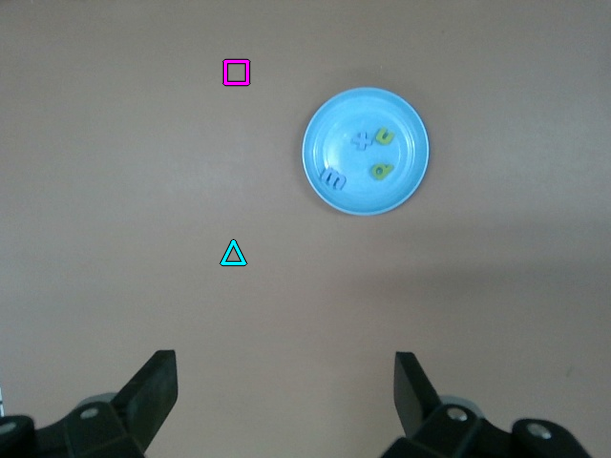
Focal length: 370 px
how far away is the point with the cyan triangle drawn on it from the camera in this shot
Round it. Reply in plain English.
The point with the cyan triangle drawn on it appears at a camera distance of 64 cm.
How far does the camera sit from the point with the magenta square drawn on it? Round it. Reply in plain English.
The camera sees the point with the magenta square drawn on it at a depth of 61 cm.
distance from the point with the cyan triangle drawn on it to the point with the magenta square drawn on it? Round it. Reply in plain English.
As the crow flies, the point with the cyan triangle drawn on it to the point with the magenta square drawn on it is 30 cm.
